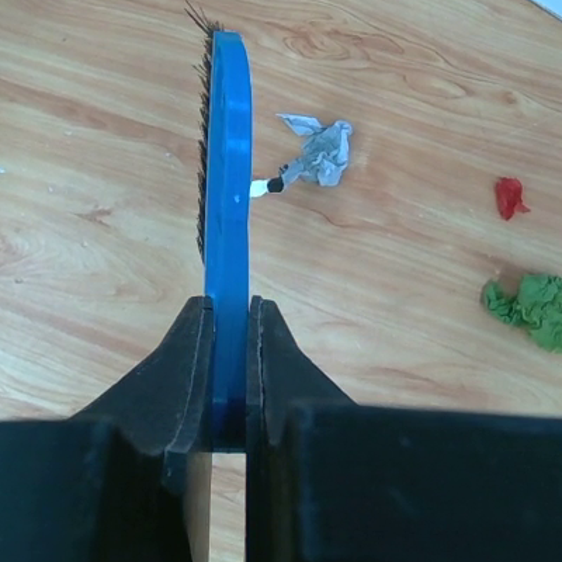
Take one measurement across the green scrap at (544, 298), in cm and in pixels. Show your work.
Real span ≈ 4.3 cm
Endpoints: (524, 330), (559, 277)
Span in the image = √((559 - 524)² + (330 - 277)²) = 64 px
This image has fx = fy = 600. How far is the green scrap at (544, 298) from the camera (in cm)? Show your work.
Distance from the camera = focal length · real span / span in the image = 600 · 4.3 / 64 = 40.3 cm
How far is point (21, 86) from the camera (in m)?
0.41
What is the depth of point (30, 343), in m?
0.40
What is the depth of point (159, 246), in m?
0.41
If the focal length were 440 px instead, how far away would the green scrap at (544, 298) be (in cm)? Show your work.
Distance from the camera = focal length · real span / span in the image = 440 · 4.3 / 64 = 29.6 cm
